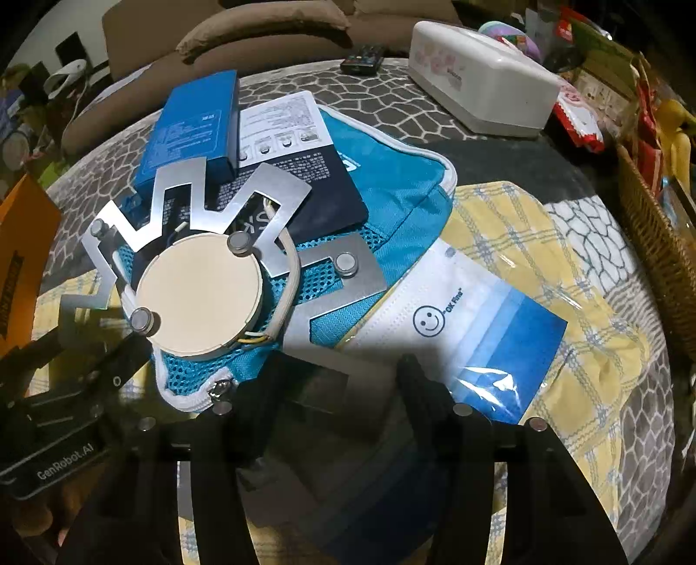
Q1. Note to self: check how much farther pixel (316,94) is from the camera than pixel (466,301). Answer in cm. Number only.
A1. 11.9

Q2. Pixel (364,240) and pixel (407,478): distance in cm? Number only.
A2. 12.1

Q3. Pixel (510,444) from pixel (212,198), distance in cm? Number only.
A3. 20.2

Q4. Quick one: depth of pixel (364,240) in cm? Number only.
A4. 14.2

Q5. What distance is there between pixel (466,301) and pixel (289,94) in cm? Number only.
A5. 30.2

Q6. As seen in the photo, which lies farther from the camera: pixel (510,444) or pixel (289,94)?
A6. pixel (289,94)

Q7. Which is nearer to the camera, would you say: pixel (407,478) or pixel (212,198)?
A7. pixel (407,478)

